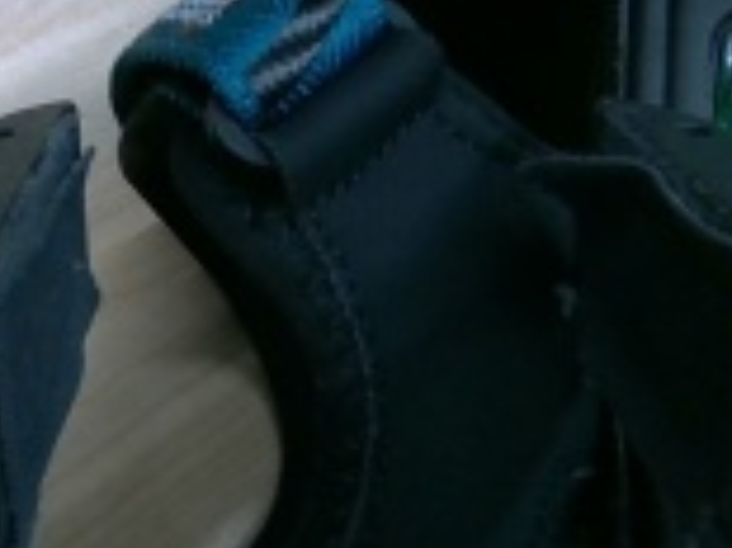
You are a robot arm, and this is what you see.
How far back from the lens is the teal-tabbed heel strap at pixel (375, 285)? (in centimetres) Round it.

The teal-tabbed heel strap at pixel (375, 285) sits about 11cm away.

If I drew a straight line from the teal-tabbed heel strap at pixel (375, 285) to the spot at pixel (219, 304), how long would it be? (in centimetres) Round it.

My estimate is 5cm.

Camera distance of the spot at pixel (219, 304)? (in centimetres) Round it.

I'd say 15cm.

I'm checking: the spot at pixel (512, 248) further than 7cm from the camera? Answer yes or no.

yes

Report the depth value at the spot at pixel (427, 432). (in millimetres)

Approximately 106mm.

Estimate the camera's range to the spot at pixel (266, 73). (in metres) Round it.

Maybe 0.10m.

